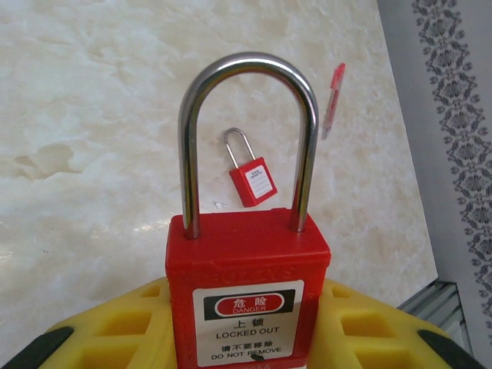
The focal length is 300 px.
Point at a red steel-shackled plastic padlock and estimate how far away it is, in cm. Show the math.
Position in the image: (251, 178)
Endpoints: (229, 128), (262, 201)
Apparent size = √((262 - 229)² + (201 - 128)²) = 80 px
Physical size ≈ 9.1 cm
Depth = focal length · physical size / apparent size = 300 · 9.1 / 80 = 34.1 cm
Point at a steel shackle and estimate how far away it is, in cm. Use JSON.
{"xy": [240, 63], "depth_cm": 5.7}
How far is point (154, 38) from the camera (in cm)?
30.9
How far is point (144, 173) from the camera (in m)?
0.283
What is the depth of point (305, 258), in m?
0.070
